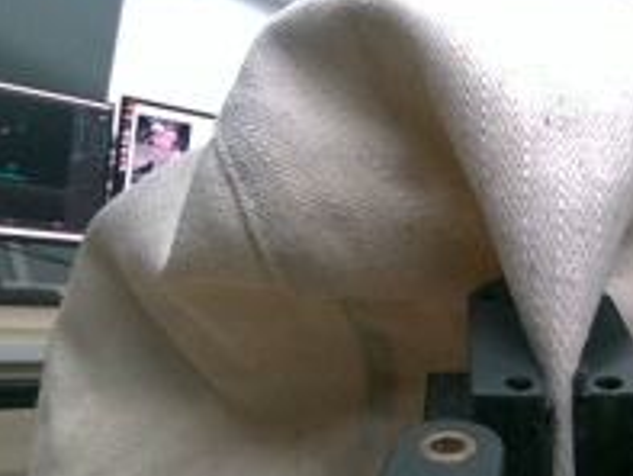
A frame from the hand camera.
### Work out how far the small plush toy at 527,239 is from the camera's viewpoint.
Small plush toy not visible.

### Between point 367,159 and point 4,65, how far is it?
Roughly 2211 millimeters.

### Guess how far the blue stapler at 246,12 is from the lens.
Not visible.

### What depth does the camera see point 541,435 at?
Roughly 76 millimeters.

